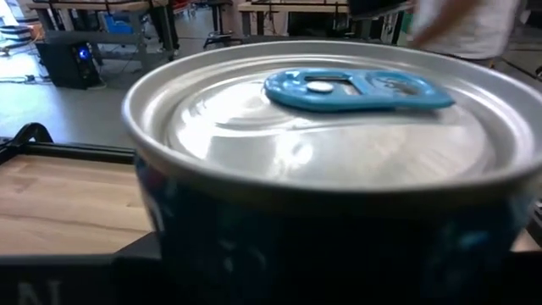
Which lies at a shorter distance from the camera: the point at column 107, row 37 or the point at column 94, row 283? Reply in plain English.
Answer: In this photo, of the point at column 107, row 37 and the point at column 94, row 283, the one closer to the camera is the point at column 94, row 283.
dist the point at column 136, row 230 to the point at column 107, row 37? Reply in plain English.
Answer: Straight-line distance, the point at column 136, row 230 to the point at column 107, row 37: 324 cm.
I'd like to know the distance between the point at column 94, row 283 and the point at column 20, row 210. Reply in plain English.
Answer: In the real scene, the point at column 94, row 283 and the point at column 20, row 210 are separated by 51 cm, point to point.
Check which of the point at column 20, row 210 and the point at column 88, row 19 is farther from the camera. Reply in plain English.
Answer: Seen from the camera, of the point at column 20, row 210 and the point at column 88, row 19 the further one is the point at column 88, row 19.
